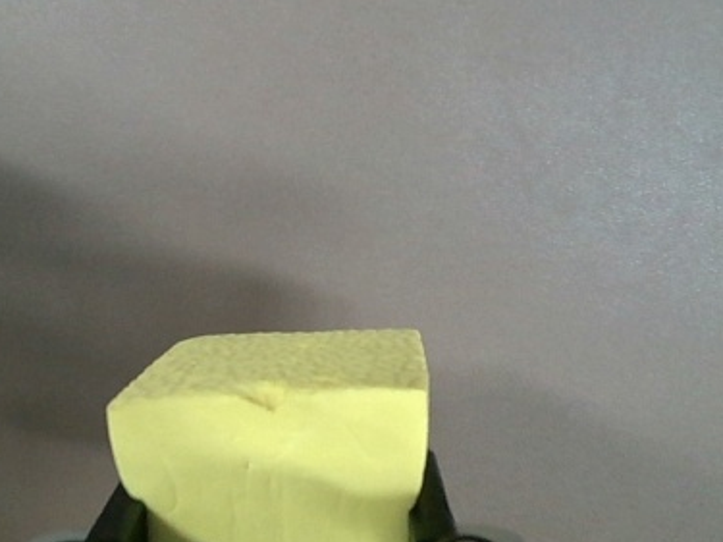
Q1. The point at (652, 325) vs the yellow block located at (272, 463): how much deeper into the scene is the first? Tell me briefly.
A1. by 13 centimeters

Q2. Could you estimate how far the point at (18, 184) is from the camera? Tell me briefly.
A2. 26 centimeters, roughly.

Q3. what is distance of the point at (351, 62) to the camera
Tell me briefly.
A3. About 25 centimeters from the camera.

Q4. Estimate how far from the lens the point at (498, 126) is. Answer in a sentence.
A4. I'd say 25 centimeters.

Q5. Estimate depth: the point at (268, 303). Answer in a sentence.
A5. It's roughly 26 centimeters from the lens.

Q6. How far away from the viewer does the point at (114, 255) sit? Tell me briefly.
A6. Looks like 26 centimeters.

